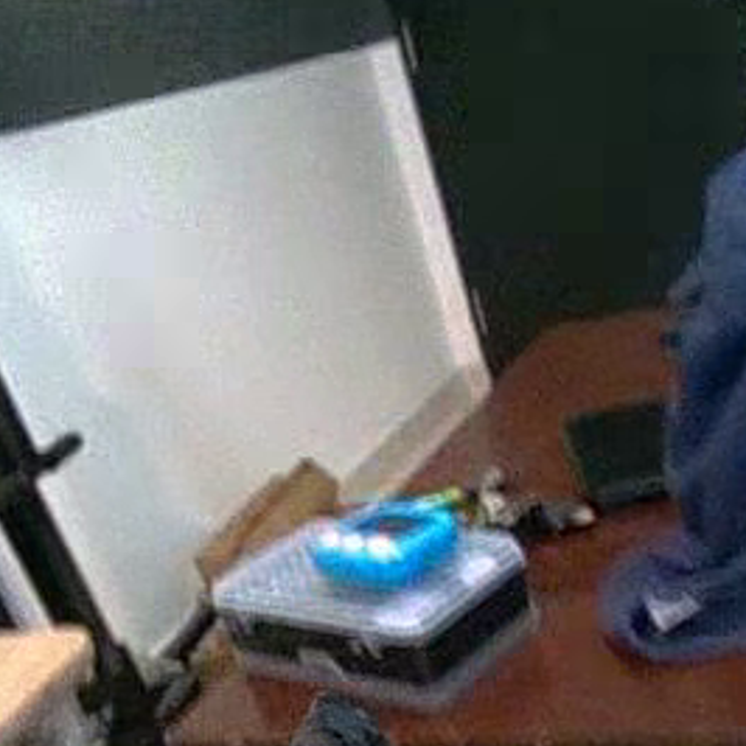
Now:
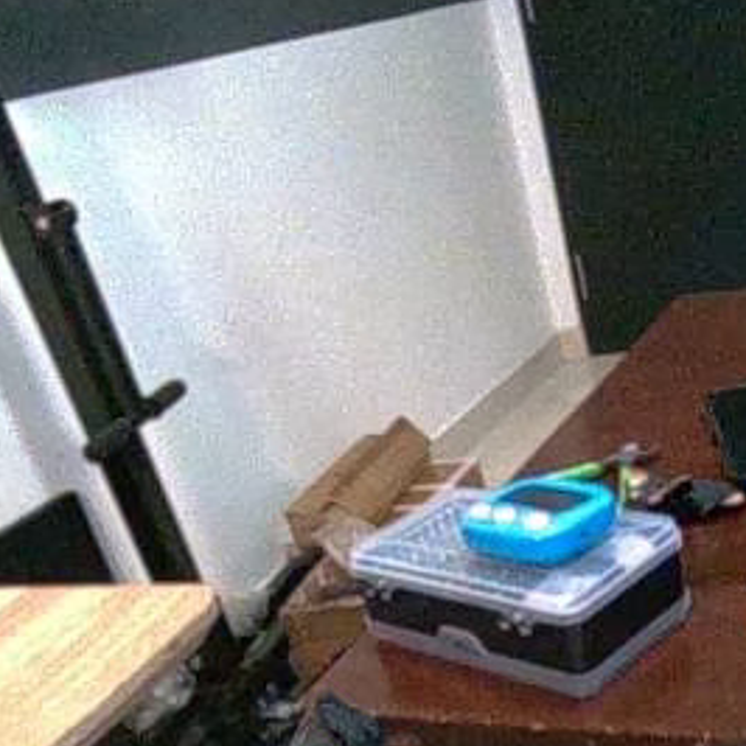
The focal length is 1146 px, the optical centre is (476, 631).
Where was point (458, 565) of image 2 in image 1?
[312, 594]
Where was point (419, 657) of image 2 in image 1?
[285, 684]
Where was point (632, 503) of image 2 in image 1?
[488, 526]
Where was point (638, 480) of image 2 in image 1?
[496, 504]
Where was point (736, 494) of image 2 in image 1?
[585, 511]
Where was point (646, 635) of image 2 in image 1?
[495, 648]
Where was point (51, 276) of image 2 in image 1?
out of view
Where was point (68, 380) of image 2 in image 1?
out of view
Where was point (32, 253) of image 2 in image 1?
out of view
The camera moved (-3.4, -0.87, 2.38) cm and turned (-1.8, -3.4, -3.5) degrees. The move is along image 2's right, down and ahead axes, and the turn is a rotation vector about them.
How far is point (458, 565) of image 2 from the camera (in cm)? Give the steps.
Same point in image 1: (312, 594)
Lens distortion: small
Without the rotation = (312, 594) rotated by (1.8, 3.4, 3.5) degrees = (384, 550)
Parallax in x = 384 - 458 = -74 px
Pixels from centre = 384 - 476 = -92 px
Depth = (focal length × move right - pixels from centre × move ahead) / parallax = (1146 × (-3.4) - (-92) × 2.38) / (-74) = (-3896.4 - (-218.96)) / (-74) = -3677.44 / (-74) = 49.7 cm
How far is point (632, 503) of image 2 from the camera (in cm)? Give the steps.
Same point in image 1: (488, 526)
Lens distortion: small
Without the rotation = (488, 526) rotated by (1.8, 3.4, 3.5) degrees = (564, 492)
Parallax in x = 564 - 632 = -68 px
Pixels from centre = 564 - 476 = 88 px
Depth = (focal length × move right - pixels from centre × move ahead) / parallax = (1146 × (-3.4) - 88 × 2.38) / (-68) = (-3896.4 - 209.44) / (-68) = -4105.84 / (-68) = 60.4 cm
